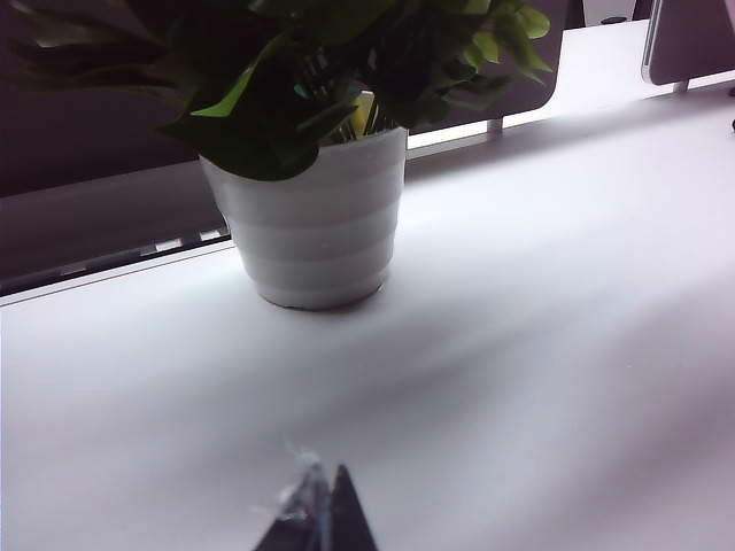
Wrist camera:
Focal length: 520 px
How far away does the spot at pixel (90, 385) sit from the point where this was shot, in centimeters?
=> 33.2 cm
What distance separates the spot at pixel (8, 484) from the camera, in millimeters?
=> 268 mm
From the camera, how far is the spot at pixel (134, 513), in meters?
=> 0.250 m
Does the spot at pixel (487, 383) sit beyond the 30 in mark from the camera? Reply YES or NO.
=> NO
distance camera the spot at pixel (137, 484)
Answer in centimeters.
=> 26.4 cm
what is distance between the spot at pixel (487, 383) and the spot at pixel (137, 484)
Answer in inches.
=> 7.8 in
